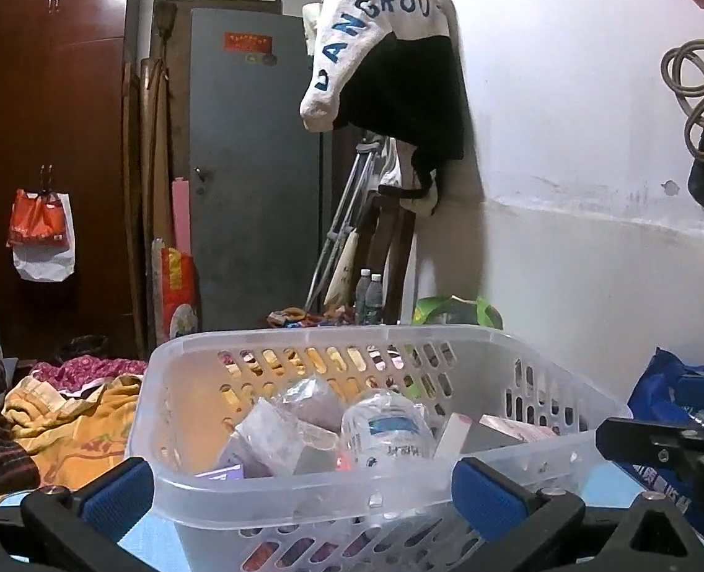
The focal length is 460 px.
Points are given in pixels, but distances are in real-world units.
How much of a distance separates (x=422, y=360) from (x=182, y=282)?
224.2 centimetres

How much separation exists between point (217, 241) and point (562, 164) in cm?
201.7

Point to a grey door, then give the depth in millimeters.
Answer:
(253, 165), 2535 millimeters

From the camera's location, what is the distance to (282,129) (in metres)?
2.552

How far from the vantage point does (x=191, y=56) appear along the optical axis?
2.269 meters

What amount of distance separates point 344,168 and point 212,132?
0.766m

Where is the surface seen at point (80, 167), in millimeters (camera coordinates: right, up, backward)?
(-1277, 622, -1909)

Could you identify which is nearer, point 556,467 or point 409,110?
point 556,467

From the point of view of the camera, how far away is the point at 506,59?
108.4 centimetres

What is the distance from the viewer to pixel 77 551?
58mm

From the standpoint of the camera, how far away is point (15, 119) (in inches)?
67.78

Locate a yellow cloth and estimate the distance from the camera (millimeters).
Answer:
[73,432], 815 millimeters

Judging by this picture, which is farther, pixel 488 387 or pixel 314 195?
pixel 314 195

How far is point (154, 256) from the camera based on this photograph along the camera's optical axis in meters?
2.310

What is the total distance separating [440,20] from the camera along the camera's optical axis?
1273mm

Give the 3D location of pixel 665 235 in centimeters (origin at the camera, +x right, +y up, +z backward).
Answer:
(57.7, 11.6, -70.4)

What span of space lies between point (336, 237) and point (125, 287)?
1.091 metres

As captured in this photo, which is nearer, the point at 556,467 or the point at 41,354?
the point at 556,467

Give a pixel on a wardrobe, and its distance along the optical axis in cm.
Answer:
(54, 153), 184.3 cm

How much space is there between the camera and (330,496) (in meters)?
0.166

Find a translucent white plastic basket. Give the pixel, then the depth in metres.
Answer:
(538,376), 0.334 metres

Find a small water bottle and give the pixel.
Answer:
[374,301]
